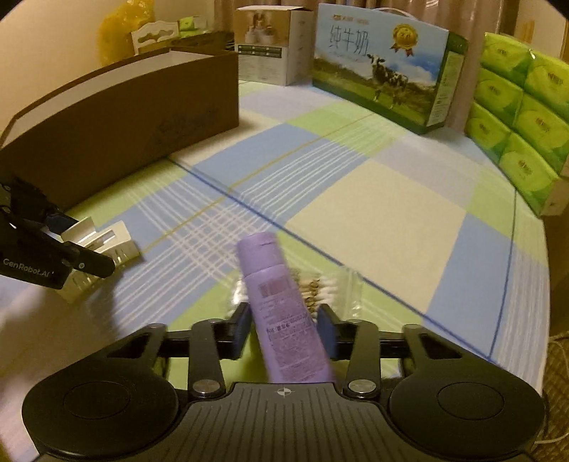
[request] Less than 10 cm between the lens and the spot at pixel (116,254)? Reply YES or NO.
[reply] NO
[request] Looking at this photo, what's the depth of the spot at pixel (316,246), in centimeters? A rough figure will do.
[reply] 23
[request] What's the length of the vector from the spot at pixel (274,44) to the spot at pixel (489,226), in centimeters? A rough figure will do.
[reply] 51
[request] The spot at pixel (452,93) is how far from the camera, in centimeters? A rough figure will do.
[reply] 36
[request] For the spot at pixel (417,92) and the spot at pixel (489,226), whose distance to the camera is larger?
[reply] spot at pixel (417,92)
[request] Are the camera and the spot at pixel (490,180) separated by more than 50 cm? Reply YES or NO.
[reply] NO
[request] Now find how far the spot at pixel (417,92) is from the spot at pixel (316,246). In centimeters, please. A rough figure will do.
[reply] 34
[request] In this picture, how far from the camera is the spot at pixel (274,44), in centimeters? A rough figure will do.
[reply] 43
